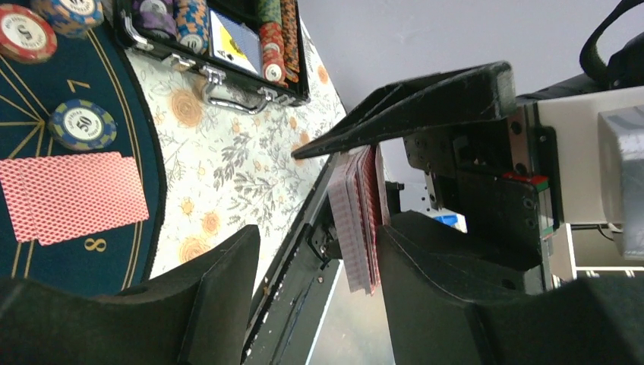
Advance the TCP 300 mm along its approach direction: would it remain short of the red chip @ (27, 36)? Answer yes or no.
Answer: no
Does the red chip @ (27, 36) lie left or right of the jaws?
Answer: left
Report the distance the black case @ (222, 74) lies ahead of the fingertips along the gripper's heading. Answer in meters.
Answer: 0.277 m
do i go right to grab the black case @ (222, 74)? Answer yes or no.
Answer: no
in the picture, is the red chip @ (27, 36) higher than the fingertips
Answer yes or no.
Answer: yes
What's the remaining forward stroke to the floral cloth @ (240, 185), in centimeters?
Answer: 20.5 cm
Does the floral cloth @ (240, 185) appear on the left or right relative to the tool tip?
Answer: left
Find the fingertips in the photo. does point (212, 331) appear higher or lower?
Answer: lower
